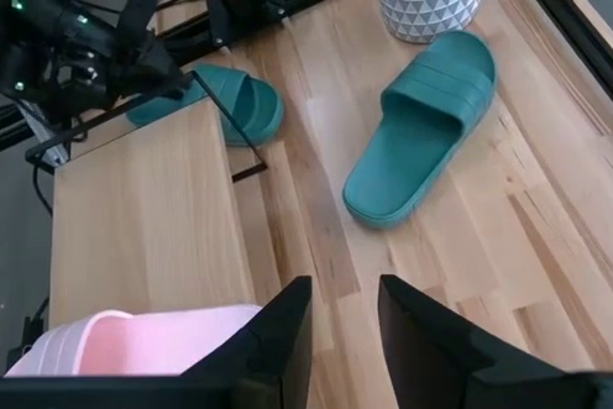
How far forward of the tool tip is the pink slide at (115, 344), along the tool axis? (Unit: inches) 5.8 inches
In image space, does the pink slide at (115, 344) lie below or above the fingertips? below
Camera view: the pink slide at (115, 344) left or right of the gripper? left
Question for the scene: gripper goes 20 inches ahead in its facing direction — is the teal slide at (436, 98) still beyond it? no
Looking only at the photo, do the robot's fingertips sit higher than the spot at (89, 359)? yes
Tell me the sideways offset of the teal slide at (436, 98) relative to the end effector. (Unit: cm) 12.9 centimetres to the right
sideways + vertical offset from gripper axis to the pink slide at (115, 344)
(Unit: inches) 6.0 inches to the left and 5.2 inches down
